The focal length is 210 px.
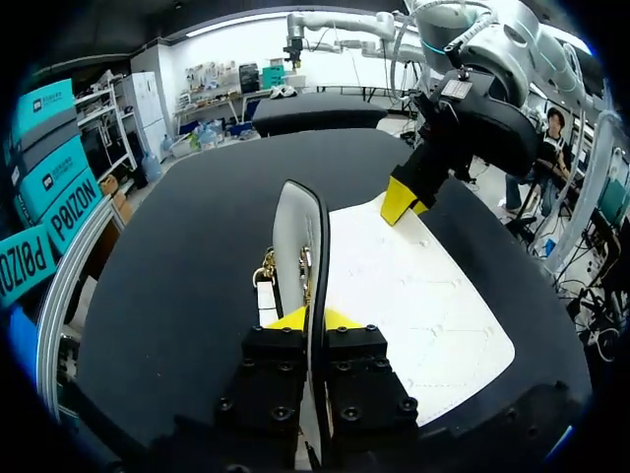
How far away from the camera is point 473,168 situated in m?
2.220

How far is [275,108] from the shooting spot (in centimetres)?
107.0

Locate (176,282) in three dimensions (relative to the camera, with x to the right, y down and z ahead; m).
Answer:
(-0.172, 0.059, 0.215)

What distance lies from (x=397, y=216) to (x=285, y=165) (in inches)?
12.36

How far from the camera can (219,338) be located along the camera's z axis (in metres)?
0.165

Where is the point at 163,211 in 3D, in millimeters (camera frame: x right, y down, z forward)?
(-308, -49, 344)

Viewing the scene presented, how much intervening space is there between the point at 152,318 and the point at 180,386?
95 mm

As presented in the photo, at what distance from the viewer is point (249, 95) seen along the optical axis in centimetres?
326.3

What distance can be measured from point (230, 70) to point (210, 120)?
1197 millimetres

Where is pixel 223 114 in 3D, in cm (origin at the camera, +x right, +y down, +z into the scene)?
(-188.5, -250.5, 352.7)

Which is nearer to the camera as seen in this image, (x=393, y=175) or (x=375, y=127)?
(x=393, y=175)

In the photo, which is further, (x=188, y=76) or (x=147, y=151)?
(x=188, y=76)

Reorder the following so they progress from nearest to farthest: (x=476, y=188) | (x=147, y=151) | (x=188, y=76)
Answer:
1. (x=476, y=188)
2. (x=147, y=151)
3. (x=188, y=76)

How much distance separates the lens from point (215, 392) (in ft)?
0.409

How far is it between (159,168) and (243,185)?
3443 millimetres

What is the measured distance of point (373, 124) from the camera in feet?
3.175

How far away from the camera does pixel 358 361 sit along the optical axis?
0.238 ft

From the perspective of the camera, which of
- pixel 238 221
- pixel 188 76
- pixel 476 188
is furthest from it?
pixel 188 76

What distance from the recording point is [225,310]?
0.188 m

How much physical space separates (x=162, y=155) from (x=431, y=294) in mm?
4578

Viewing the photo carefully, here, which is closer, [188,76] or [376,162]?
[376,162]

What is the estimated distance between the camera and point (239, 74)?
10.006ft

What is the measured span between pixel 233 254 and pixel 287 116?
0.886 metres
